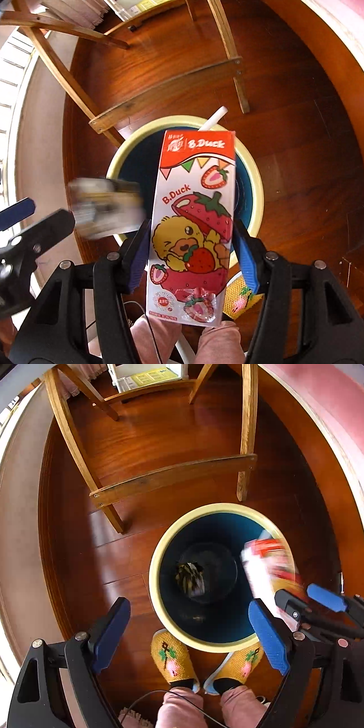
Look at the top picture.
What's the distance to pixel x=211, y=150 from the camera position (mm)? 109mm.
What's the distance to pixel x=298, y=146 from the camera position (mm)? 408mm.
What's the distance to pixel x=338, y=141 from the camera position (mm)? 357mm.
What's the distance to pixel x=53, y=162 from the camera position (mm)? 541mm.
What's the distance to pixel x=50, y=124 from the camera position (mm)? 538mm.
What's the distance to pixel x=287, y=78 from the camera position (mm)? 411mm.
